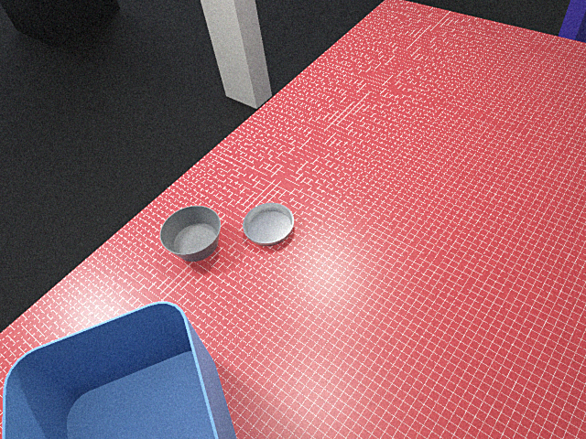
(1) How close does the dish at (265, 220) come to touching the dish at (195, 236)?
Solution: Roughly 1.4 in.
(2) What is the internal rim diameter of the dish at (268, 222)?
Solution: Roughly 3.1 in.
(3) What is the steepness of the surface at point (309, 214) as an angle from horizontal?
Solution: Roughly 0°.
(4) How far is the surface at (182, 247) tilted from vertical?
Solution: Roughly 90°.
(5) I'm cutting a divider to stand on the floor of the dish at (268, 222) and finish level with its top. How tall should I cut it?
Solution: Roughly 0.5 in.
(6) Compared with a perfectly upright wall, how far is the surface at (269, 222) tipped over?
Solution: Roughly 90°.
